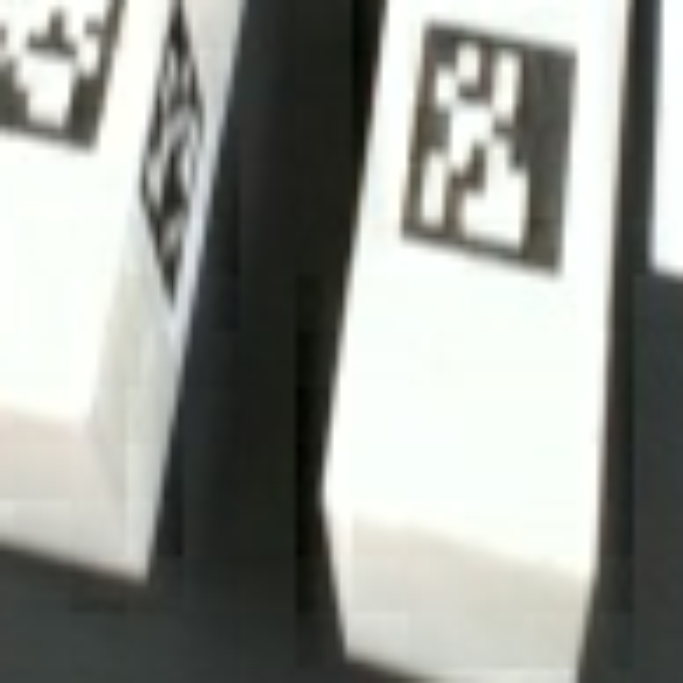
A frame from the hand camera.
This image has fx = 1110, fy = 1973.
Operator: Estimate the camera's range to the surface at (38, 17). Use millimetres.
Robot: around 147mm
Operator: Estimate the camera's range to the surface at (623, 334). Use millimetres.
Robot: around 160mm
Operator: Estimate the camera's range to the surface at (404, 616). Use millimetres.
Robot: around 139mm
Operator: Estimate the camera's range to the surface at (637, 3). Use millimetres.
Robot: around 176mm
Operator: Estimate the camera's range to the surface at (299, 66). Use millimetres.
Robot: around 178mm
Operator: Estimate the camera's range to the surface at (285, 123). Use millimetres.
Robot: around 175mm
